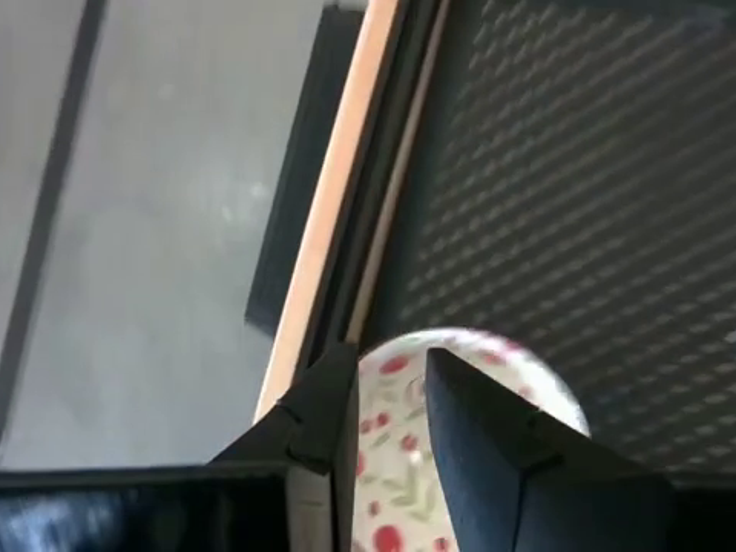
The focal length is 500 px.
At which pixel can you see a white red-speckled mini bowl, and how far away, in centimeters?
(393,437), 25.2 centimeters

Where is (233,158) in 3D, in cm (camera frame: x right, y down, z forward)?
(-33.3, -29.0, 121.8)

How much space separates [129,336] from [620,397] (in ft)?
4.23

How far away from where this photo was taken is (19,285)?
4.562ft

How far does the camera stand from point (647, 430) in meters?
0.25

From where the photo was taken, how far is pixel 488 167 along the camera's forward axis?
0.27m

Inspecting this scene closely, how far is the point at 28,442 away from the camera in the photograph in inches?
54.20

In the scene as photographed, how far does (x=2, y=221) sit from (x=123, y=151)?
465 millimetres

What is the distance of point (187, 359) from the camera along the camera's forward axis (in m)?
1.24

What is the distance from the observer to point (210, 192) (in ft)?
4.05

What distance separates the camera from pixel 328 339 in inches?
10.95

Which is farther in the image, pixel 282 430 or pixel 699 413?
pixel 699 413

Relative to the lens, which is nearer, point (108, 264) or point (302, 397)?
point (302, 397)

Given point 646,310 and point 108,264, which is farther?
point 108,264

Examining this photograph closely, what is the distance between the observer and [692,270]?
0.25m

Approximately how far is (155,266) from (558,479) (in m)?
1.35

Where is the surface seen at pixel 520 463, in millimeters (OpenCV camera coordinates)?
(19, 23, 61)

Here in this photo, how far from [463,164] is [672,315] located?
5.14 inches
